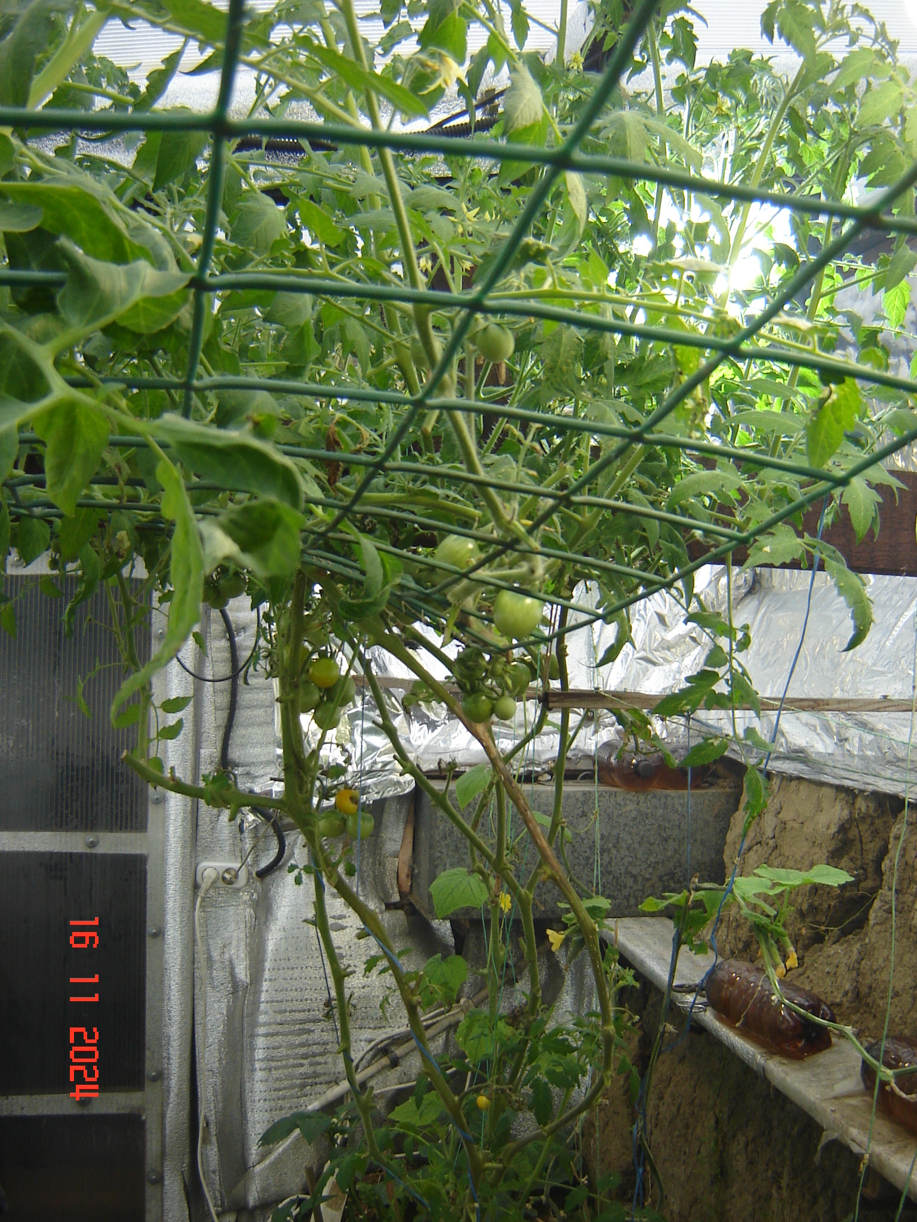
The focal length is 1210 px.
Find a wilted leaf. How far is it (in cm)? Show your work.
Position in the image: (233, 459)
Edges: (153, 423), (301, 490)
Span in pixels = √((301 − 153)² + (490 − 423)²) = 162 px
Physical span ≈ 8.9 cm
Distance from the camera = focal length × physical span / span in pixels = 1210 × 8.9 / 162 = 66.5 cm
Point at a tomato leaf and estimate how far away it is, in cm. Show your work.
Position in the image: (177, 578)
Edges: (114, 718), (180, 475)
Span in pixels = √((180 − 114)² + (718 − 475)²) = 252 px
Physical span ≈ 13.2 cm
Distance from the camera = focal length × physical span / span in pixels = 1210 × 13.2 / 252 = 63.4 cm
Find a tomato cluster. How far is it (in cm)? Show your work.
Position in the image: (491, 683)
Edges: (455, 661), (516, 699)
Span in pixels = √((516 − 455)² + (699 − 661)²) = 72 px
Physical span ≈ 7.5 cm
Distance from the camera = focal length × physical span / span in pixels = 1210 × 7.5 / 72 = 126.0 cm
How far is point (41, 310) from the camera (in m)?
0.753
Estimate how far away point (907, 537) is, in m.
1.645
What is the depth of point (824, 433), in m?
0.853
